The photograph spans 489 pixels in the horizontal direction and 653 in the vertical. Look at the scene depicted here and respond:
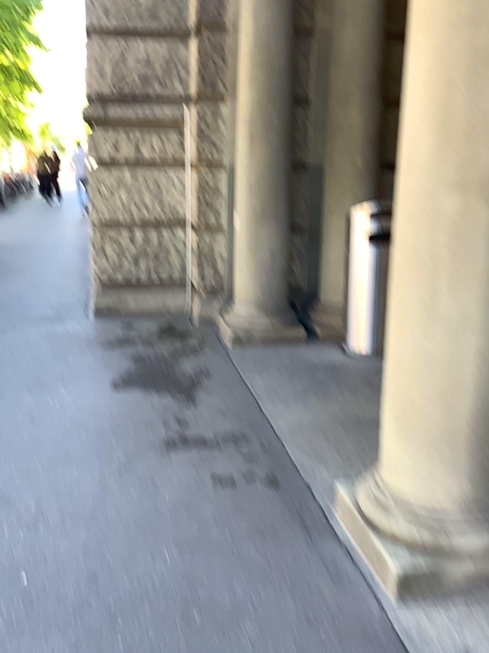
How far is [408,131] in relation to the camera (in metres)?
2.15

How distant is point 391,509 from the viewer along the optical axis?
2.37 meters

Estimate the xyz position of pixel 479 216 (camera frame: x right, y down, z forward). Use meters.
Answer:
(0.70, -0.33, 2.07)

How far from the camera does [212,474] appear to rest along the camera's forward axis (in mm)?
3129

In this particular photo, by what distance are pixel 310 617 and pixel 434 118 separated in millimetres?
1556

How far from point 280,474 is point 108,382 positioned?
159 centimetres

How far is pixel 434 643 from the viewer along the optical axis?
81.2 inches

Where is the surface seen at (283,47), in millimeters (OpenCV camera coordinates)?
(277, -1937, 4766)

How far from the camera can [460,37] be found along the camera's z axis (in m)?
1.97

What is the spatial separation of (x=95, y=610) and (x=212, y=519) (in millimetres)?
652

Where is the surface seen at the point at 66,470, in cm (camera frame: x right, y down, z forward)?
(-80, 65, 315)

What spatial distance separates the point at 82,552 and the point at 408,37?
2.04 m

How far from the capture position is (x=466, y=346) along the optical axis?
216 centimetres

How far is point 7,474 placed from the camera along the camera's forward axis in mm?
3111

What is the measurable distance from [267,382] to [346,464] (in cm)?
123

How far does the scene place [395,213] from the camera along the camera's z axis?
7.23ft

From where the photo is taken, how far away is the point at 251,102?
4.82m

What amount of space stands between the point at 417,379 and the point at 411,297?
26 centimetres
